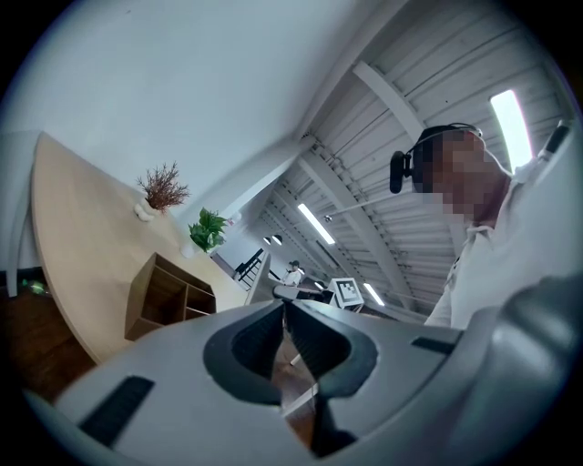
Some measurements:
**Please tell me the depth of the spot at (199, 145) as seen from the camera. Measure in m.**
0.731 meters

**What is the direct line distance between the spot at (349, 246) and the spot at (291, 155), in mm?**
2999 millimeters

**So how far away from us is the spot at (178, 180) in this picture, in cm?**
82.6 centimeters

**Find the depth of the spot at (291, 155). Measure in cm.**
185.1 centimeters

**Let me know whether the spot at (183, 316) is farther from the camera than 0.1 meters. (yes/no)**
Yes

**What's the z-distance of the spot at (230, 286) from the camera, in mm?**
847 millimeters

